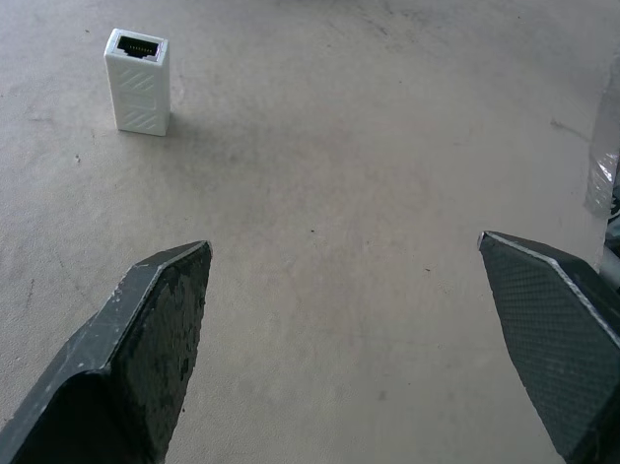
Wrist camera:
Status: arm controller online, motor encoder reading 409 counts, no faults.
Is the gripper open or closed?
It is open.
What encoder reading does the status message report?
The status message reports an encoder reading of 409 counts.
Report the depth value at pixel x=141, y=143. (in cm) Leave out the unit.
16.8
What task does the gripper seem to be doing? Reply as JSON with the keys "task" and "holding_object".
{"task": "approaching a small item on a flat surface, possibly to pick it up", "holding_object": false}
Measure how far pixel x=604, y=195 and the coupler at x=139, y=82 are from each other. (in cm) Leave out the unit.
25.5
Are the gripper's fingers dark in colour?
Yes, they are dark.
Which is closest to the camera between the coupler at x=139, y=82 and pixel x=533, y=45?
coupler at x=139, y=82
